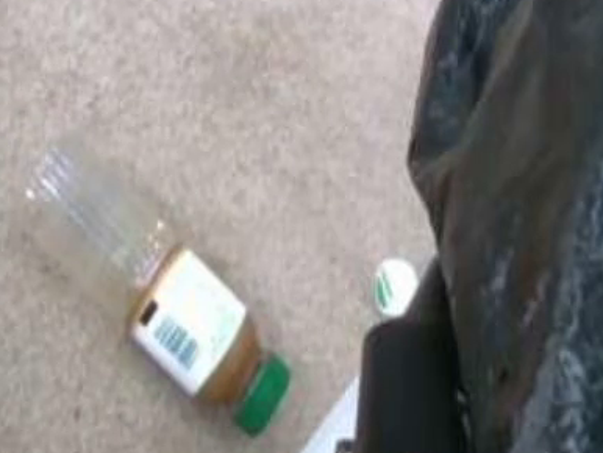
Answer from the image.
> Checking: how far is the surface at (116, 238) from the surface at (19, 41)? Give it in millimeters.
Approximately 125 millimeters
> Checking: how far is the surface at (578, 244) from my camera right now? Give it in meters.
Approximately 0.088 meters
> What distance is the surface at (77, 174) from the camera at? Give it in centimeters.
Approximately 49.6 centimeters
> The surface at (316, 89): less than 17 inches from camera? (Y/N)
N
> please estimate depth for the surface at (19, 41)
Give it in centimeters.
Approximately 52.7 centimeters
